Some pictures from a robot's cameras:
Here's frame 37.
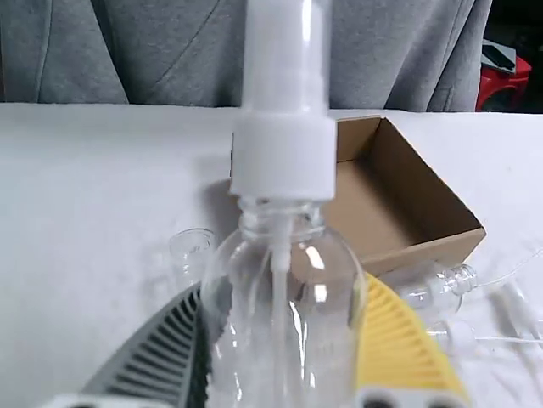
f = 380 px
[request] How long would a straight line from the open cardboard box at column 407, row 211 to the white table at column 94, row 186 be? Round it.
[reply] 29 cm
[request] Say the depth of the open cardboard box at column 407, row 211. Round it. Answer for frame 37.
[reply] 37 cm
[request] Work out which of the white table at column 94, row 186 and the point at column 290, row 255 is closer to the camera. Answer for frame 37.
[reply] The point at column 290, row 255
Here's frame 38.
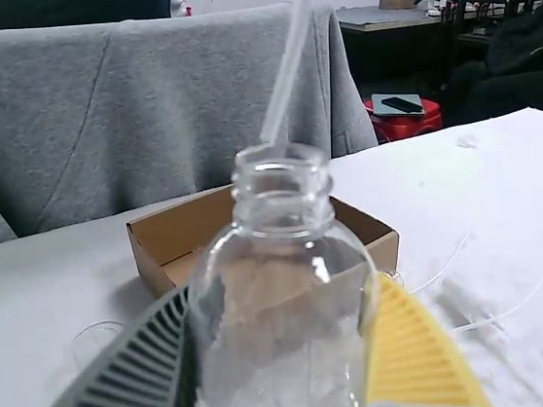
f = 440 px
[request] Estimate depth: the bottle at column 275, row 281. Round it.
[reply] 12 cm
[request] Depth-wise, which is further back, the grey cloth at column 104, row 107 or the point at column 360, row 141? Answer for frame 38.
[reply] The point at column 360, row 141
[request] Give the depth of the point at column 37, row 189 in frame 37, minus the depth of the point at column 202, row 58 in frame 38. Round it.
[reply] -10 cm
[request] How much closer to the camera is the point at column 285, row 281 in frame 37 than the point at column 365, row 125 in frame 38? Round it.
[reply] 46 cm
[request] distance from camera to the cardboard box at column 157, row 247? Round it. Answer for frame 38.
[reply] 38 cm
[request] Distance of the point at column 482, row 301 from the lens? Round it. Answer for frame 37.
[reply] 31 cm
